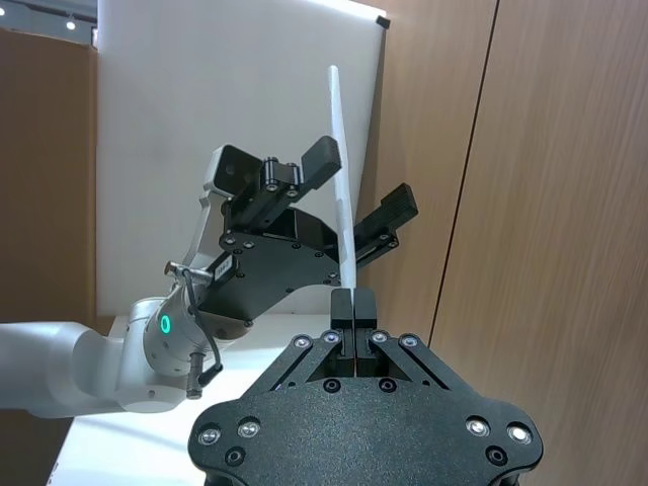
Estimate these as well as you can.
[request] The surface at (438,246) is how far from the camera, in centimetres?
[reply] 61.4 centimetres
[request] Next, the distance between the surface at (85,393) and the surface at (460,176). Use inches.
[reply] 20.2 inches
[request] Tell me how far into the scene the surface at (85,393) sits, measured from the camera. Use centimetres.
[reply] 33.7 centimetres
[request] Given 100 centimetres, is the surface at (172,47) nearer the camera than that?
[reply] yes
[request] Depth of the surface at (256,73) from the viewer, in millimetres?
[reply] 770 millimetres
